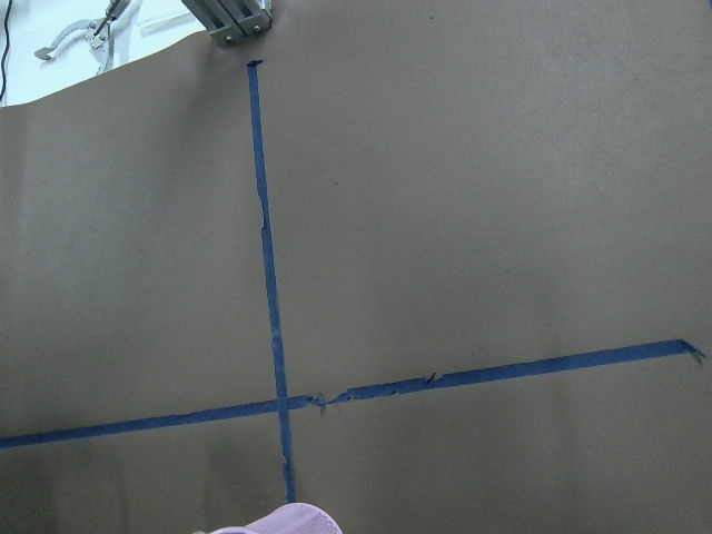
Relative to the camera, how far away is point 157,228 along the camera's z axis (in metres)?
0.523

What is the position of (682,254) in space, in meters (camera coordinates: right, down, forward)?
(0.230, -0.008, 0.363)

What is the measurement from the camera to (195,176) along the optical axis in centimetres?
52.1

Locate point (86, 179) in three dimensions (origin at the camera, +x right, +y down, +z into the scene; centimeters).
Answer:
(-30.2, -9.5, 57.2)

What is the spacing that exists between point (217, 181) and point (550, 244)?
0.317m

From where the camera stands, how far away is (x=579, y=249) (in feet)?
1.268

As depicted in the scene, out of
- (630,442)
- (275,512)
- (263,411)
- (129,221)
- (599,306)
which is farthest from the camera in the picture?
(129,221)

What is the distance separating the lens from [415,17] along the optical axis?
478mm

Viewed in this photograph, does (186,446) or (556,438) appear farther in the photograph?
(186,446)

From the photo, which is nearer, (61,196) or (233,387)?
(233,387)

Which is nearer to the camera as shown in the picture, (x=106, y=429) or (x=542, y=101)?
(x=542, y=101)

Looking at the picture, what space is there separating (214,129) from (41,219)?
0.769ft

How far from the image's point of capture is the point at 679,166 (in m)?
0.376

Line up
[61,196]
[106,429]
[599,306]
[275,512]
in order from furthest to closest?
[61,196], [106,429], [275,512], [599,306]

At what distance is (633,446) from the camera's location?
1.139 ft

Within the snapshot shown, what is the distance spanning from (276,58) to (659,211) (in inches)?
14.79

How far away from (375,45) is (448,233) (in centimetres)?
20.1

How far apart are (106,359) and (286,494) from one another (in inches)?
9.05

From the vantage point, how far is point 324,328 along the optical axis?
43.9 cm

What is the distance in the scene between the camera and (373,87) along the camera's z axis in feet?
1.562

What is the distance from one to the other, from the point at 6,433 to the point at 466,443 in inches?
18.50

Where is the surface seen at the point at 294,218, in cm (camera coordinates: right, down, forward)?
(-5.8, -4.3, 47.3)

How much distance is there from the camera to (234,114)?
0.523 m
